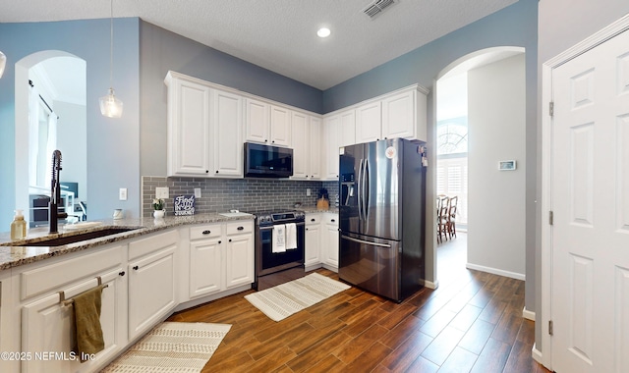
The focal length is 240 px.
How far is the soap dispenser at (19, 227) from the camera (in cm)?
154.9
